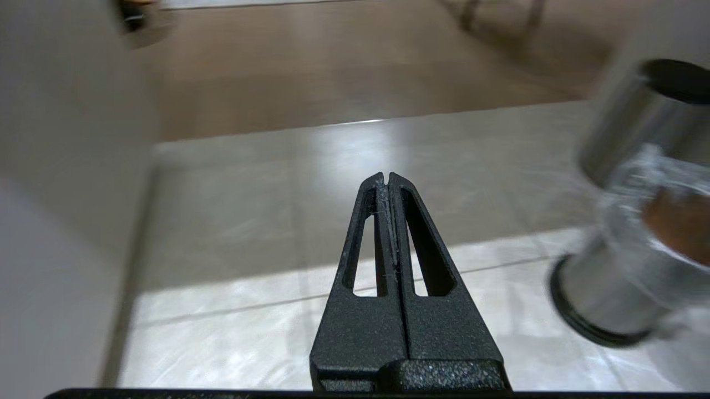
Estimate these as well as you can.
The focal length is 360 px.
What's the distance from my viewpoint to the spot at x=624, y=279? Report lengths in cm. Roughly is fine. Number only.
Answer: 65
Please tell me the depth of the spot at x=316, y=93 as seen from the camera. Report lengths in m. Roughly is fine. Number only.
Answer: 1.40
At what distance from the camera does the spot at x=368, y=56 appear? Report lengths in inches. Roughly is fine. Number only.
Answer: 63
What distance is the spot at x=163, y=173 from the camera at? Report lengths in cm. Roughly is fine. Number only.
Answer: 110
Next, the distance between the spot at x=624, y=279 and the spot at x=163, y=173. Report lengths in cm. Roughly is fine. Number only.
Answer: 118
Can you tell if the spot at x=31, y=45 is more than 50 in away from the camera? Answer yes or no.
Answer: no
